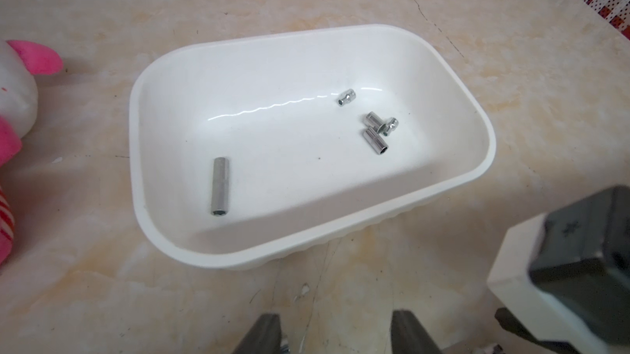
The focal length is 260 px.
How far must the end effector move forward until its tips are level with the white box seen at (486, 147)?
Close to 12.2 cm.

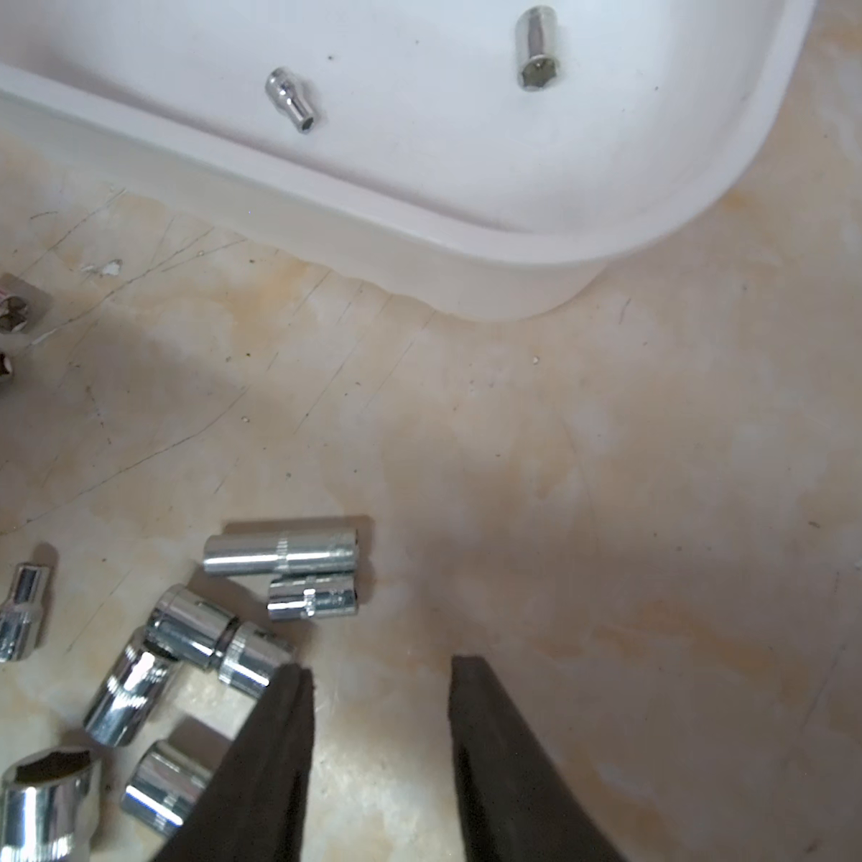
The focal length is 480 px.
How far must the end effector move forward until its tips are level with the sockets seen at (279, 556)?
Close to 5.1 cm.

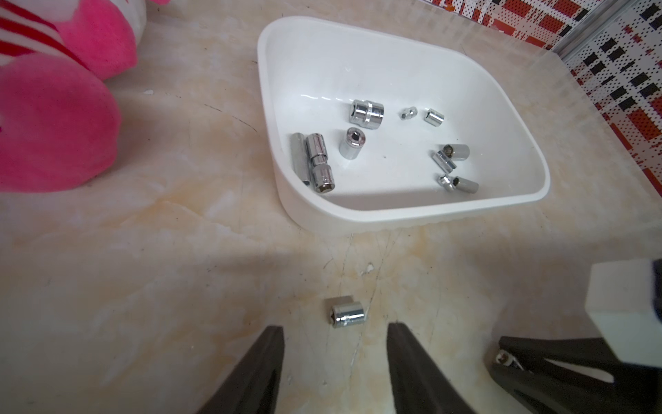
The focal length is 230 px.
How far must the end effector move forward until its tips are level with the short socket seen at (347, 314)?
Close to 4.5 cm.

